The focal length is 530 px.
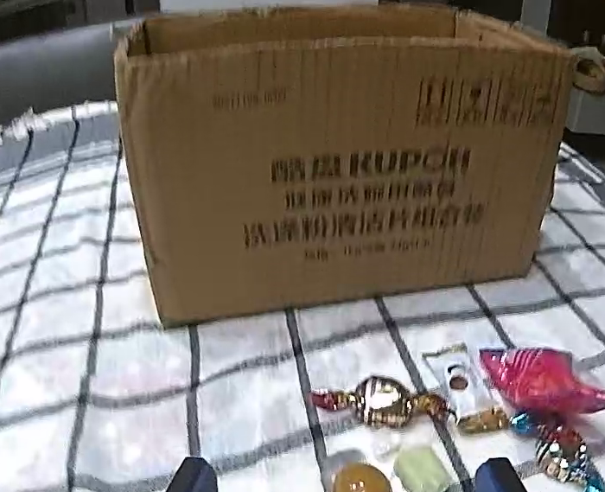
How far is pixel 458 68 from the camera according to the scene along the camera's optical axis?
0.24 metres

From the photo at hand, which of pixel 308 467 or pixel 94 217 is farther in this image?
pixel 94 217

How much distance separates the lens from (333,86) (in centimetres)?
23.4

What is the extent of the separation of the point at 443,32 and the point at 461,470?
0.31 metres

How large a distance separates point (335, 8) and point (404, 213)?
170mm

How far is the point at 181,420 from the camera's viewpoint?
0.794 feet

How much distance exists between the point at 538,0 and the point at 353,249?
2644mm

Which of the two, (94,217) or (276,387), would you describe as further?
(94,217)

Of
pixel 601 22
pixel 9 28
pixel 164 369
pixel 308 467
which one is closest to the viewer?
pixel 308 467

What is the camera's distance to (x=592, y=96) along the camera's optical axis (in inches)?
79.66

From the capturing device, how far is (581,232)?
382 millimetres

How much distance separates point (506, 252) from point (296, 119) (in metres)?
0.16

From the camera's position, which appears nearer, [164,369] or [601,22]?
[164,369]

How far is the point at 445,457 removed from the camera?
8.63 inches

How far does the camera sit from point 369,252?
29.2 cm

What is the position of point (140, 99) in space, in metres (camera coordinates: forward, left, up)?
(0.221, 0.071, 0.066)

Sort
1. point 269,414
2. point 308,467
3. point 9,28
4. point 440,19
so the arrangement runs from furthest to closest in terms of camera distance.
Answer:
point 9,28, point 440,19, point 269,414, point 308,467

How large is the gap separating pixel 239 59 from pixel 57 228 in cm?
25.8

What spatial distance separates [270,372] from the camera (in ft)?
0.88

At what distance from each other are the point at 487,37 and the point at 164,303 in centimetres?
27.3

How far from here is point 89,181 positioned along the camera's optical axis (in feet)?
1.55

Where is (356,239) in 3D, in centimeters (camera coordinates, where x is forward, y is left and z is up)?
(28.5, -2.9, 0.4)

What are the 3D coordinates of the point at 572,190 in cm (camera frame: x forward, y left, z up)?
(44.1, -24.4, 5.8)
